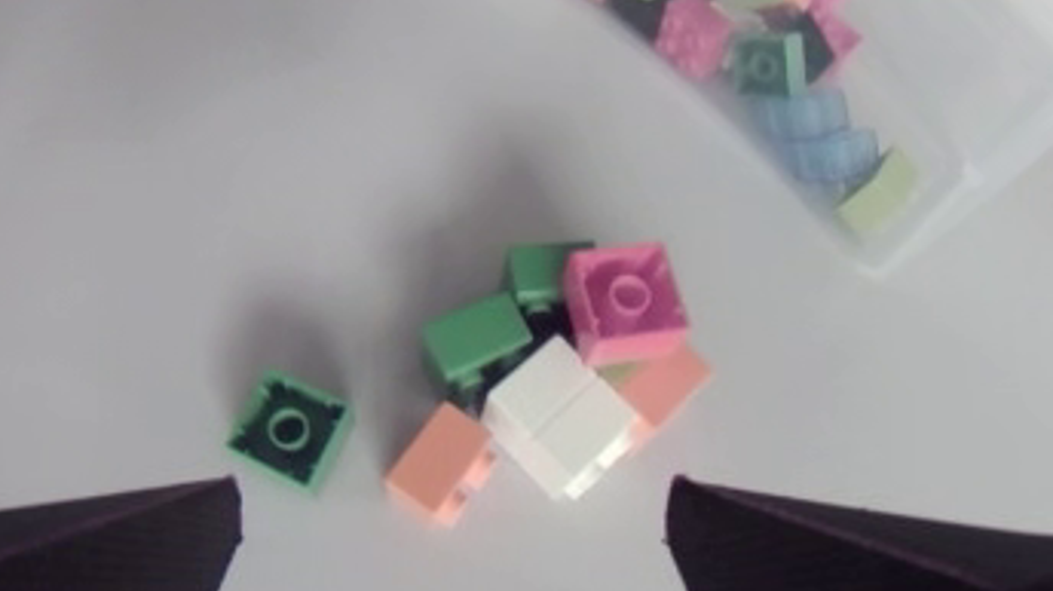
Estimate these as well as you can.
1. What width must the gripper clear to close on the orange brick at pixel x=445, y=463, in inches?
Just about 0.9 in.
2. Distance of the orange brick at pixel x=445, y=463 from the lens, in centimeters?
Depth: 20.6 cm.
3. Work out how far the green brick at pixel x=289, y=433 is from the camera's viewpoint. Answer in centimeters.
Looks like 22.3 cm.
